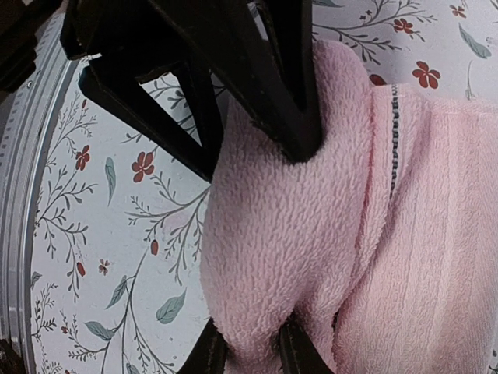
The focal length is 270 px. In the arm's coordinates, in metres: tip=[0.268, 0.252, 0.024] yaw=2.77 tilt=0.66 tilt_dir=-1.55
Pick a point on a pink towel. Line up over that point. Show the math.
Pink towel: pixel (280, 234)
Spot straight below the gripper: (253, 321)
Offset right in the picture ~ 0.014 m
Offset up in the picture ~ 0.035 m
Picture right, in the arm's axes = (cos(yaw), sin(yaw)) = (cos(2.77), sin(2.77)) = (-0.932, 0.363)
Picture up, in the arm's axes = (-sin(yaw), cos(yaw)) = (-0.363, -0.932)
Move = offset right * picture right + offset up * picture up = 0.014 * (-0.932, 0.363) + 0.035 * (-0.363, -0.932) = (-0.026, -0.028) m
Target = tip + move = (0.268, 0.252) + (-0.026, -0.028) = (0.242, 0.224) m
Distance to move = sqrt((-0.026)**2 + (-0.028)**2) = 0.038 m
Lined up to begin with (within 0.02 m)? 0.038 >= 0.02, so no
